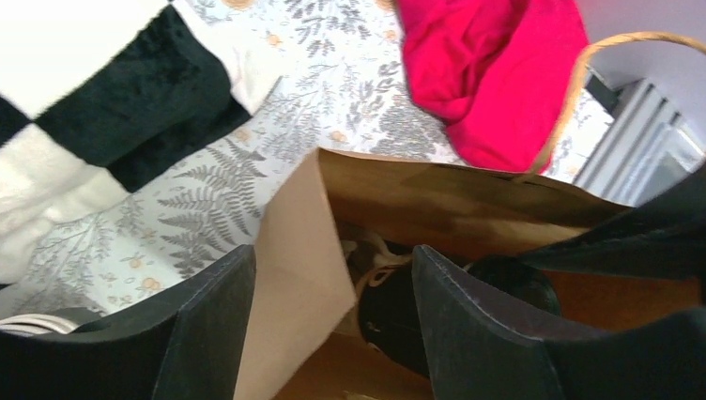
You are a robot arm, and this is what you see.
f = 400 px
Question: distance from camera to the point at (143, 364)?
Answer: about 6.1 cm

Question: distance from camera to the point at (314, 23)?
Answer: about 47.1 cm

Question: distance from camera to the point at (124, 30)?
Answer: about 29.7 cm

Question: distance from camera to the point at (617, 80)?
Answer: about 61.0 cm

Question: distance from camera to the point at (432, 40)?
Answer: about 48.4 cm

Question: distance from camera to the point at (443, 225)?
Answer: about 27.3 cm

